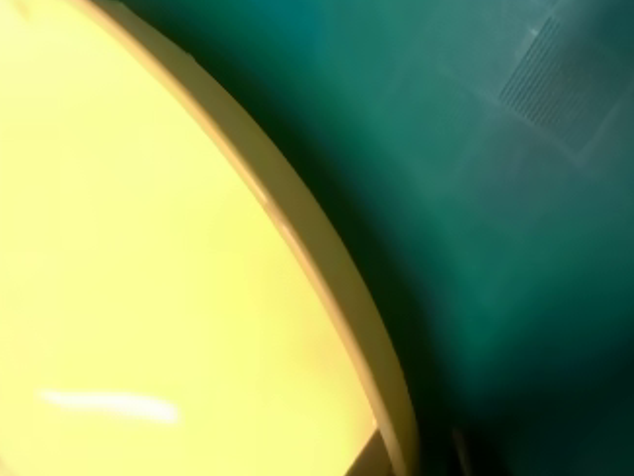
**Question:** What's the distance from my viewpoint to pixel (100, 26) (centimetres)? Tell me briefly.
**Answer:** Pixel (100, 26) is at a depth of 10.1 centimetres.

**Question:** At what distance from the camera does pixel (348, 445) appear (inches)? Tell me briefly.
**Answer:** Pixel (348, 445) appears at a camera distance of 3.8 inches.

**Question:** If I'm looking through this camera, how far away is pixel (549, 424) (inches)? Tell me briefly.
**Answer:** In camera coordinates, pixel (549, 424) has a depth of 3.4 inches.

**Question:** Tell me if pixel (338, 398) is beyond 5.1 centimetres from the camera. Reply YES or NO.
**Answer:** YES

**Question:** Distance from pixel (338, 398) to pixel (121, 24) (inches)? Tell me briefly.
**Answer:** As the crow flies, pixel (121, 24) to pixel (338, 398) is 2.4 inches.

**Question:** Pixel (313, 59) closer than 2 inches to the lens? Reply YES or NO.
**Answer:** NO

